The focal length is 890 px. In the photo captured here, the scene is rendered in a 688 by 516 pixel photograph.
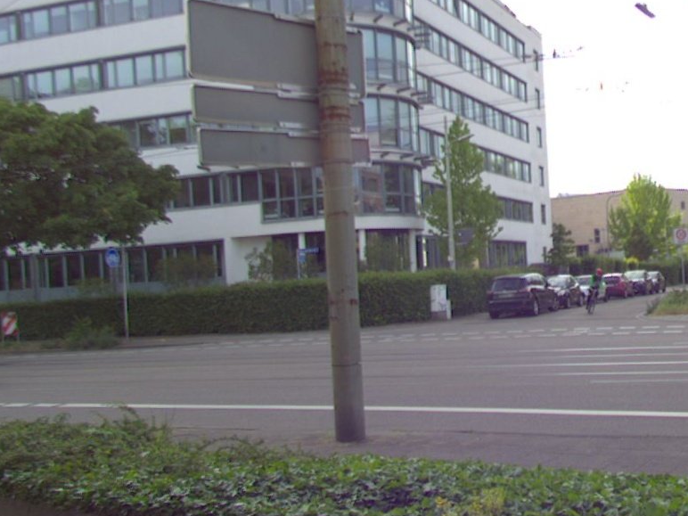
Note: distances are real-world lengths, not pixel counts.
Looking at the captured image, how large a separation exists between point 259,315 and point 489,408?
22.4 m

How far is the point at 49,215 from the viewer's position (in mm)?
34062

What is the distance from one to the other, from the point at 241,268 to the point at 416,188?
30.6 ft

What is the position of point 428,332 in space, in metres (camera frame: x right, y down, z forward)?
(2.88, 2.48, 30.26)

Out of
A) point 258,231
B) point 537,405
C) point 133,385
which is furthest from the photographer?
point 258,231

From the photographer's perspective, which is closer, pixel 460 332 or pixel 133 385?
pixel 133 385

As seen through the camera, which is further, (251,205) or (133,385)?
(251,205)

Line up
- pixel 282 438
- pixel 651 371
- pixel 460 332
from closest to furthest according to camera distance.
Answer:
1. pixel 282 438
2. pixel 651 371
3. pixel 460 332

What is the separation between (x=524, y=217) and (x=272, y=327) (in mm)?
37716

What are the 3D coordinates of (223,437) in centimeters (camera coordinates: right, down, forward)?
(-140, 210, 1117)

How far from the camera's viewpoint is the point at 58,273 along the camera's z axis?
5987cm

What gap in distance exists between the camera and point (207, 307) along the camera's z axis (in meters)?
35.0

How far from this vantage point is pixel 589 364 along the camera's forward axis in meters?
16.2

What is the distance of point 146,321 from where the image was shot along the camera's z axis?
120ft

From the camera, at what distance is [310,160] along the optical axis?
31.8 ft

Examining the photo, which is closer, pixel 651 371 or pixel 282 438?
pixel 282 438

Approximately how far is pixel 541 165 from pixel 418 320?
137ft

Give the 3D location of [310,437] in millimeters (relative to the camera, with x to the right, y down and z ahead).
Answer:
(-352, 1995, 10431)

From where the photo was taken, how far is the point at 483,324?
108 ft

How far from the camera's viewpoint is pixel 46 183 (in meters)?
38.2

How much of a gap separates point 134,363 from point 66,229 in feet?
26.7

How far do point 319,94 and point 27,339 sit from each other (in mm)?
32879

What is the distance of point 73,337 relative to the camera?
111ft
